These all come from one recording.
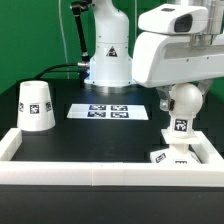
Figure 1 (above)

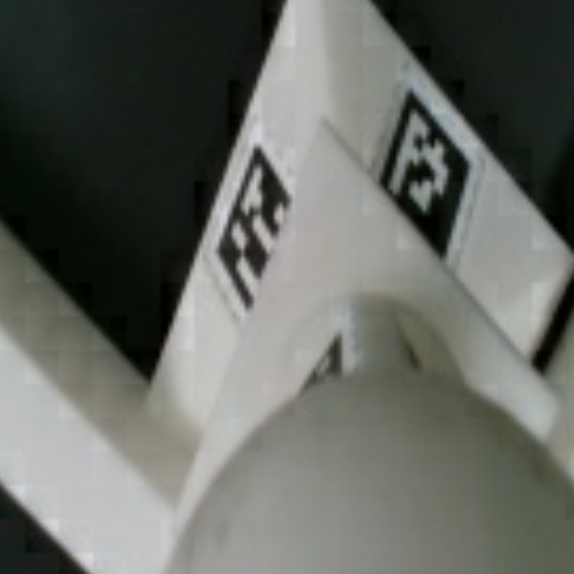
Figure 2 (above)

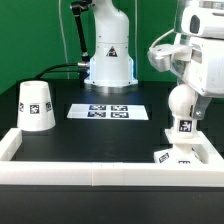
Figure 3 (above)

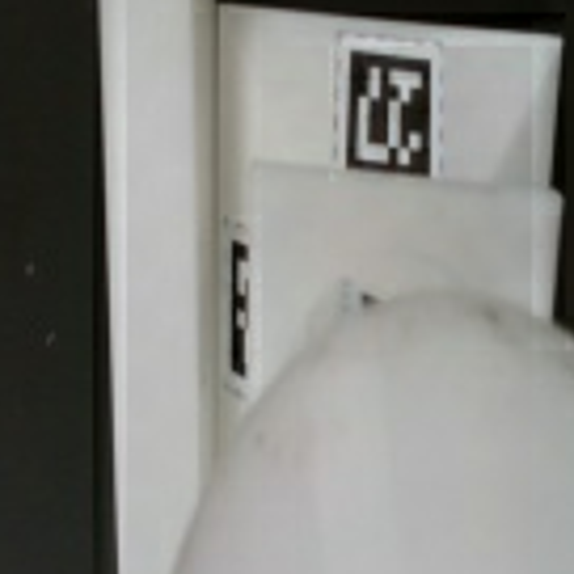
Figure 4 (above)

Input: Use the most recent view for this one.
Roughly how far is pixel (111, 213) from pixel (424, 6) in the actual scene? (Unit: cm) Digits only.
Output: 8
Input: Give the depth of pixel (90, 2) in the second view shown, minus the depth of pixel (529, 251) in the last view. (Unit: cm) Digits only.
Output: 7
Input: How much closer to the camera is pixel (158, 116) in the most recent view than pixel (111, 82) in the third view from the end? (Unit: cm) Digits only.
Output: 4
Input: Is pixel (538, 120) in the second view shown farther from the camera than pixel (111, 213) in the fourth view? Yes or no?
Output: yes
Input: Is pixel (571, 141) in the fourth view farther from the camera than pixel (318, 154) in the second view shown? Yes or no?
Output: yes
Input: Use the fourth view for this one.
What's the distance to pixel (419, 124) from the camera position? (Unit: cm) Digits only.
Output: 16
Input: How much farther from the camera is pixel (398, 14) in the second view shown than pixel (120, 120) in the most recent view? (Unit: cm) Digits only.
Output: 3
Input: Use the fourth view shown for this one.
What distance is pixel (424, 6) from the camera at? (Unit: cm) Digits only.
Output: 17
